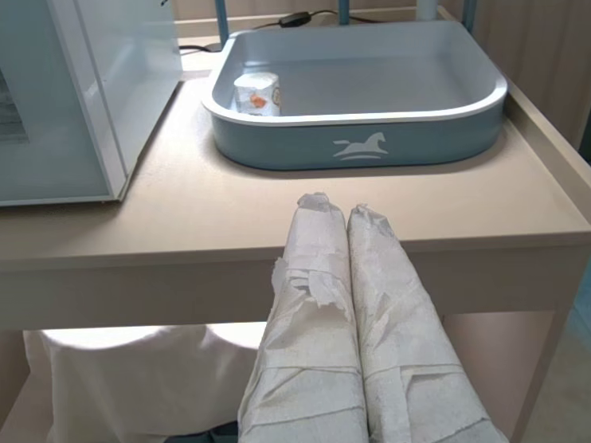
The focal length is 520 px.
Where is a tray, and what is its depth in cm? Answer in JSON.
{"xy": [391, 86], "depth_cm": 72.1}
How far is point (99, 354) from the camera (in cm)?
72.5
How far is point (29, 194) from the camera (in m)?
0.504
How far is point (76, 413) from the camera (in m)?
0.775
